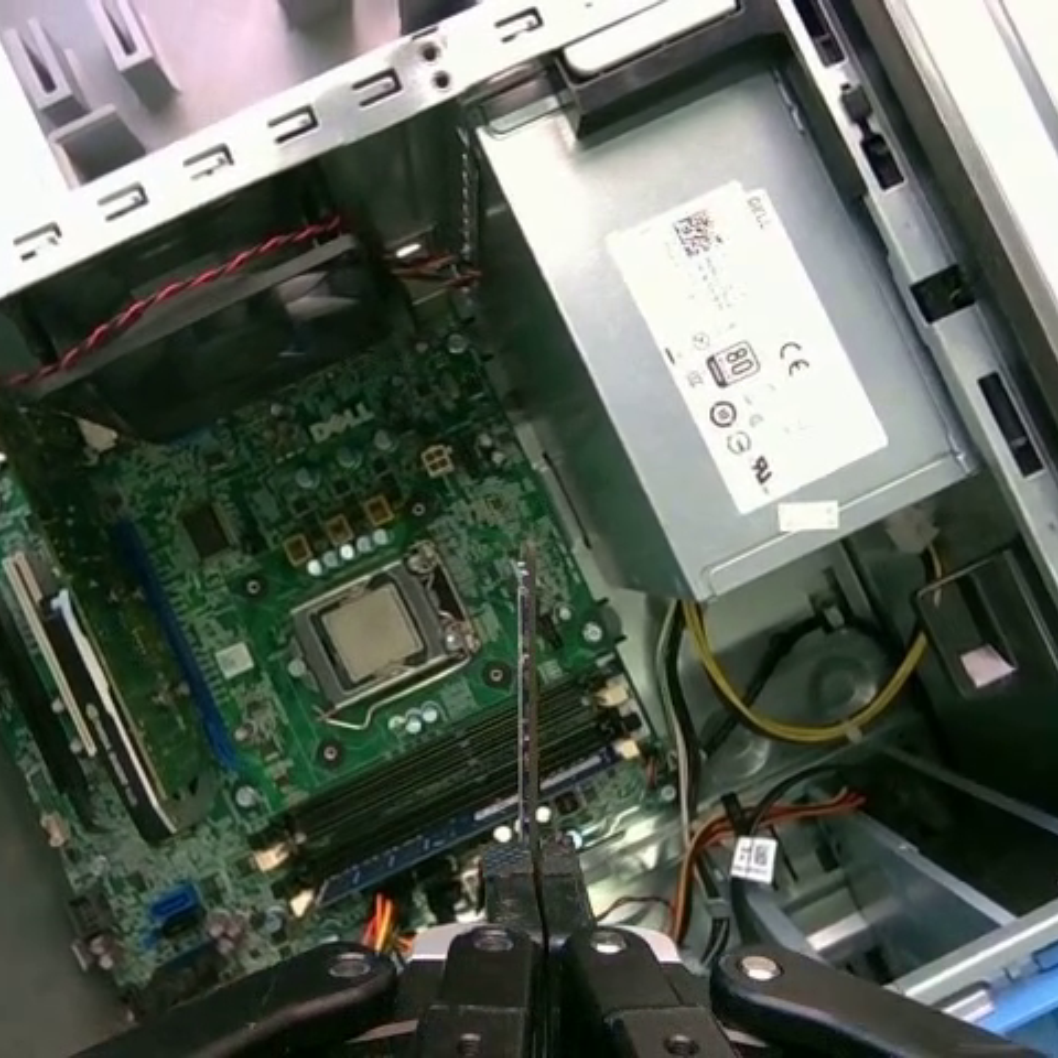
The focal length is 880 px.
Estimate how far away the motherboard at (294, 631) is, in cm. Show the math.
Actual size ≈ 24.2 cm
Opposite edges: (10, 746), (555, 526)
Size in pixels = √((555 - 10)² + (746 - 526)²) = 588 px
Depth = focal length · actual size / size in pixels = 880 · 24.2 / 588 = 36.2 cm
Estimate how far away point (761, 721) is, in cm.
33.0
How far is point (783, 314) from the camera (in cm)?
22.2
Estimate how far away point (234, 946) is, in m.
0.349
